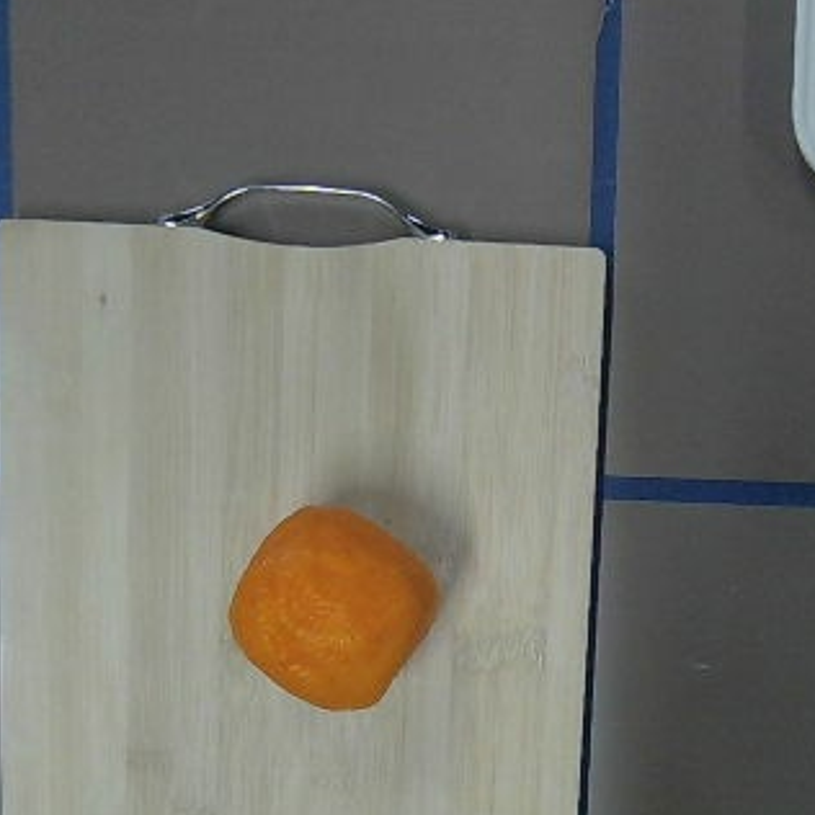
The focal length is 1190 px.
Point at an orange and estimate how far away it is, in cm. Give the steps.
Pixel: (336, 602)
Endpoints: (256, 554), (406, 659)
Span in the image = sqrt((406 - 256)^2 + (659 - 554)^2) = 183 px
Real span ≈ 6.7 cm
Distance = focal length * real span / span in the image = 1190 * 6.7 / 183 = 43.6 cm
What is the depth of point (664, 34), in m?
0.467
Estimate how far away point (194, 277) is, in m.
0.476
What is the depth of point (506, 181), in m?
0.476
